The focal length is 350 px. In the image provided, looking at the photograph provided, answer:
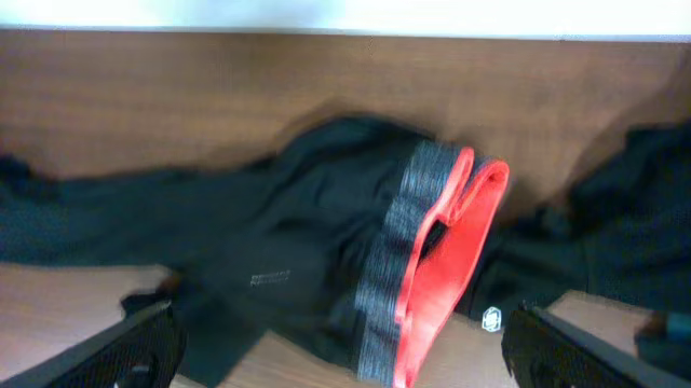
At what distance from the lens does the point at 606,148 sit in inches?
13.23

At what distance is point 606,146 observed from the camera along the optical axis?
1.104 ft

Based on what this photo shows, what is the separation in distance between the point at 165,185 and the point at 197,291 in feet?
0.455

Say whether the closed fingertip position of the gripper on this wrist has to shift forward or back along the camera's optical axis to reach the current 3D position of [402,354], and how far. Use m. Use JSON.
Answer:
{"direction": "forward", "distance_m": 0.210}

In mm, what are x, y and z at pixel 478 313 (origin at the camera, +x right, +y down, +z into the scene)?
(128, 113, 327)

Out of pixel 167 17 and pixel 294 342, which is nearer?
pixel 294 342

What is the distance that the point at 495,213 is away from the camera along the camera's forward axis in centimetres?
34.7

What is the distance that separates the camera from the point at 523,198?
13.58 inches

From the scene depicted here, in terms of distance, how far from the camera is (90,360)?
0.063 m

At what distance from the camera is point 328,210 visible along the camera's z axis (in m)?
0.357

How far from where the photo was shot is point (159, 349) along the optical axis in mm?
86

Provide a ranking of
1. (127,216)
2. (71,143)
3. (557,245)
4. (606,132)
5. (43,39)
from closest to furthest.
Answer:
(557,245) → (606,132) → (127,216) → (71,143) → (43,39)

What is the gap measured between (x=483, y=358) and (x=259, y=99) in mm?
369

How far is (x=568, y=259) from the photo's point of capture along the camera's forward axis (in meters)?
0.296

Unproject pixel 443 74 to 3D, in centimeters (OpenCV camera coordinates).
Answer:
(10.9, -12.9, 37.9)

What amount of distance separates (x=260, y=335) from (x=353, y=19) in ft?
1.180

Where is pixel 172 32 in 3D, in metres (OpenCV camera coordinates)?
(-0.227, -0.214, 0.463)

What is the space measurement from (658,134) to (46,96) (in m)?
0.727

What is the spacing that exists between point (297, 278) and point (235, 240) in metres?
0.082

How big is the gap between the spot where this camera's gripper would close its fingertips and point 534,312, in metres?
0.048

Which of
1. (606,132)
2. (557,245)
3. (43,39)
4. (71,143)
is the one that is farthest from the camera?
(43,39)

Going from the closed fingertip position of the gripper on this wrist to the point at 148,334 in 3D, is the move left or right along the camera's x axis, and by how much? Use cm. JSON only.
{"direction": "left", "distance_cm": 4.5}

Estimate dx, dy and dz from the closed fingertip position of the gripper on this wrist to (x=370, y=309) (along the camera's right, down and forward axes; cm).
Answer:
(2.6, 7.2, 22.5)

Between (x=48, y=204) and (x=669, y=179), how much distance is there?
0.667 meters

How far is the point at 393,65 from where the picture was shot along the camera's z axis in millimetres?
392

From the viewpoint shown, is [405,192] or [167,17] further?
[167,17]

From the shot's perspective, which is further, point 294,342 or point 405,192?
point 294,342
